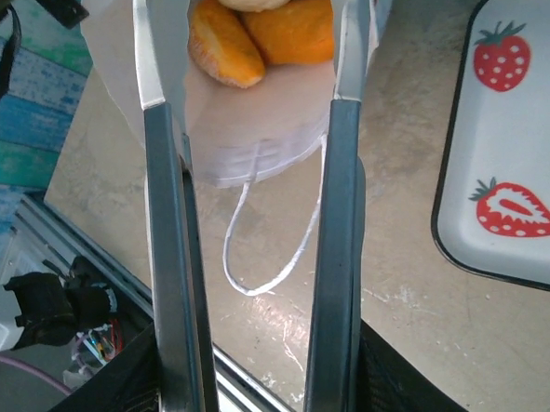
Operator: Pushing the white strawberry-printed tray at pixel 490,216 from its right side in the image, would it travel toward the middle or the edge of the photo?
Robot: the middle
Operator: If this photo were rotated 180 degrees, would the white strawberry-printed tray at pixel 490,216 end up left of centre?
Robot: yes
